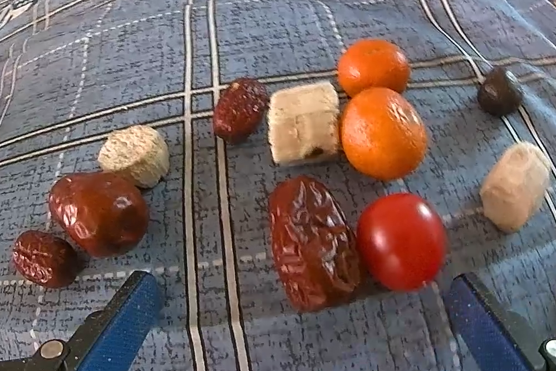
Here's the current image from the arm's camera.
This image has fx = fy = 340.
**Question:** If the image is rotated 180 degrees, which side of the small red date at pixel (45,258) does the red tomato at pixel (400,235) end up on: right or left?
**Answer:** left

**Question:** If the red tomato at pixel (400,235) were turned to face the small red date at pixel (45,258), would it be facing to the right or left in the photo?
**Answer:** left

